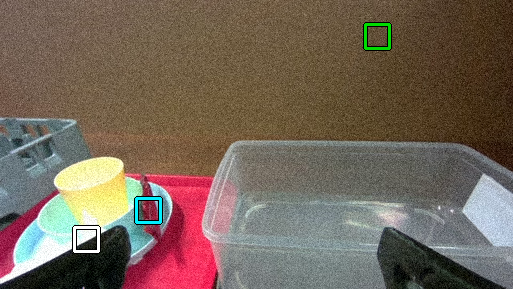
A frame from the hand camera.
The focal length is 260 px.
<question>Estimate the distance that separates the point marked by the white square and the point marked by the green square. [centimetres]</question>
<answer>They're about 57.5 cm apart.</answer>
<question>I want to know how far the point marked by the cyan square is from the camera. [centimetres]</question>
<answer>31.1 cm or so.</answer>
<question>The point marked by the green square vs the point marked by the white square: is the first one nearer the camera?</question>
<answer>No.</answer>
